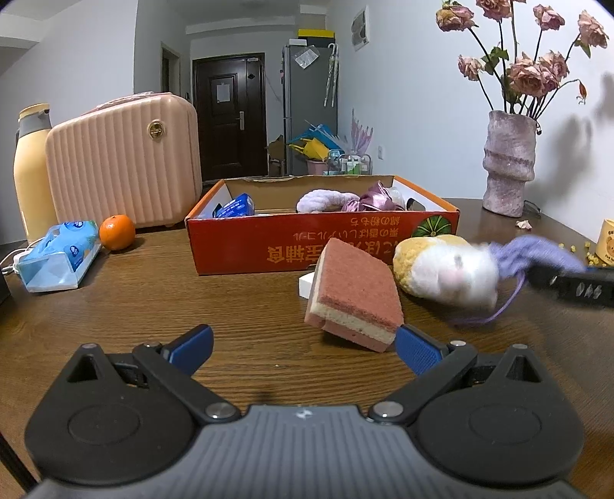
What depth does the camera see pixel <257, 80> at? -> 392 cm.
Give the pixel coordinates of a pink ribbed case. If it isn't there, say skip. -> <122, 169>
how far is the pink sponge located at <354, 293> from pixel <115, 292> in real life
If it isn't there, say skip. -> 28 cm.
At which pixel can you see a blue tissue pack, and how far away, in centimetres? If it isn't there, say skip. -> <61, 253>, 27 cm
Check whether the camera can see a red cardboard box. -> Yes.
